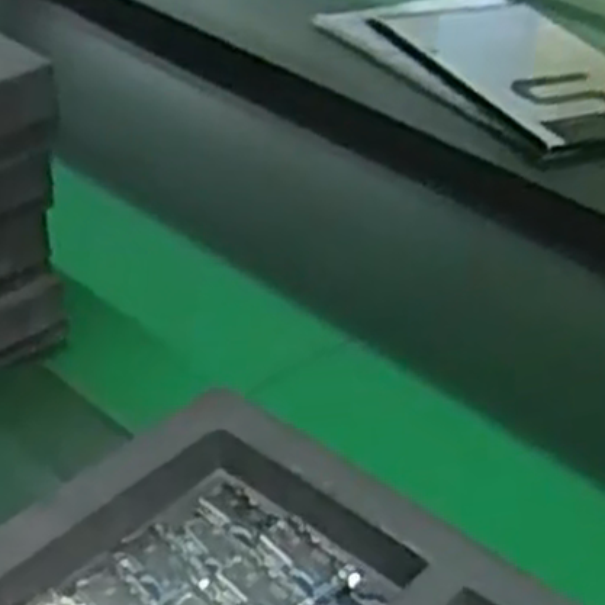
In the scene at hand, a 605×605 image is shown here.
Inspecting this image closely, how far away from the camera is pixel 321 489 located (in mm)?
401

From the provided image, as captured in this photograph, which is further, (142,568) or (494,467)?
(494,467)

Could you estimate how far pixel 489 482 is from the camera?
50.0 cm

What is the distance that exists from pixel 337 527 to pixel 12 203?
0.631ft

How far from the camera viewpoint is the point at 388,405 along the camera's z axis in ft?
1.722

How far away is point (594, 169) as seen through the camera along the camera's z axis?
787mm

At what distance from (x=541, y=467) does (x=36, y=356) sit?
0.237 meters

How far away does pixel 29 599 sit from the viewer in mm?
377

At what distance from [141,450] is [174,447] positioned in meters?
0.012

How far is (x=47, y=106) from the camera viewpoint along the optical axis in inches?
18.21

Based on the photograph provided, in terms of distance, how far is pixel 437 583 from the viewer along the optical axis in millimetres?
365

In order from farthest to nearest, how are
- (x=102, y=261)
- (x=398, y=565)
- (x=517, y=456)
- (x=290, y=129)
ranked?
(x=290, y=129) → (x=102, y=261) → (x=517, y=456) → (x=398, y=565)

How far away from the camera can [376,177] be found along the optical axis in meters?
0.740

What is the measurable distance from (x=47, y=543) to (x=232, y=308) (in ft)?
0.685

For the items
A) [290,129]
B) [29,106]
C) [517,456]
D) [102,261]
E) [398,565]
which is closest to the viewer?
[398,565]

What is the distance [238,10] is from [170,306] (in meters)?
0.701

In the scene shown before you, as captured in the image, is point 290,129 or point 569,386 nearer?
point 569,386

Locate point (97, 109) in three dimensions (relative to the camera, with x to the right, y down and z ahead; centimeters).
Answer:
(-14.2, -13.3, 79.3)

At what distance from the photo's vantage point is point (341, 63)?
33.76 inches

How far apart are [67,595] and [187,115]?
46.7 centimetres

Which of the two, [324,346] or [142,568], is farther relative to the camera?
[324,346]

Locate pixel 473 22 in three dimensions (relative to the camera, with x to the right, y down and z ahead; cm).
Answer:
(14.4, -23.3, 94.8)

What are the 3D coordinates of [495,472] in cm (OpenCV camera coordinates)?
(8.9, 7.8, 50.1)
